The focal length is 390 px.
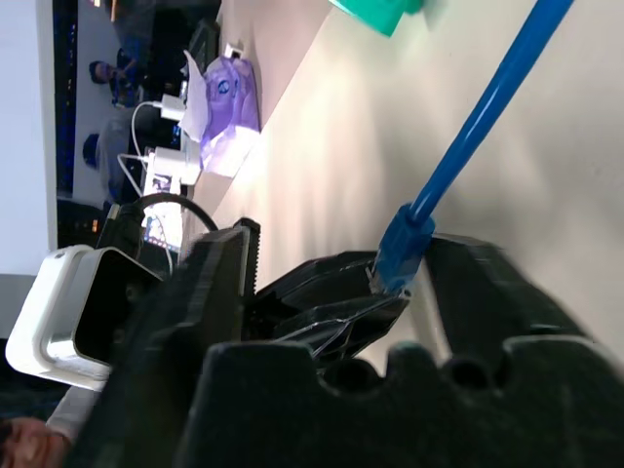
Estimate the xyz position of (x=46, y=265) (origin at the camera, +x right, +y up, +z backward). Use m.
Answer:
(-0.095, -0.012, -0.140)

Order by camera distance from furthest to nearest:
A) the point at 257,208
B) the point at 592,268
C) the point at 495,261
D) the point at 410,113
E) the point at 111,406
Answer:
the point at 257,208
the point at 410,113
the point at 592,268
the point at 495,261
the point at 111,406

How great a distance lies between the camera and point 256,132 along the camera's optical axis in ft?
1.36

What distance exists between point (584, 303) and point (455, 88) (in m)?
0.11

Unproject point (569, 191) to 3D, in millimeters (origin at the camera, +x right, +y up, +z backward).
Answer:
(88, 14, -128)

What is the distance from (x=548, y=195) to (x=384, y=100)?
0.12m

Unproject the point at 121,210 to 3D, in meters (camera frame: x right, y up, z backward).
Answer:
(-0.084, 0.010, -0.174)

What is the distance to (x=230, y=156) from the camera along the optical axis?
0.43 metres

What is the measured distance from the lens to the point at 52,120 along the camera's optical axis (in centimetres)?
93.0

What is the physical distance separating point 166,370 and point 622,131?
0.14 meters

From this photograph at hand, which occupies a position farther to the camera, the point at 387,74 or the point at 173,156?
the point at 173,156

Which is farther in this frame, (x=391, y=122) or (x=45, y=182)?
(x=45, y=182)

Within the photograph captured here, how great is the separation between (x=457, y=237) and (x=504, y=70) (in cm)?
4.6

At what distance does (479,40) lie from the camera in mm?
166

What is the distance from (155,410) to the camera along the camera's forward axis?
2.54 inches

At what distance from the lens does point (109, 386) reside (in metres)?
0.07

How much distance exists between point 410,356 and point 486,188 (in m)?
0.12

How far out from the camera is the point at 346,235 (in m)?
0.24

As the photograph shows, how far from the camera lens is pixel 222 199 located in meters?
0.52

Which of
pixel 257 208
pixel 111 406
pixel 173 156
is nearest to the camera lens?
pixel 111 406

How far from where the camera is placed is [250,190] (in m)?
0.42

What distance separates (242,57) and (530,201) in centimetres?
45.6

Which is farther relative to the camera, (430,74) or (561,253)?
(430,74)
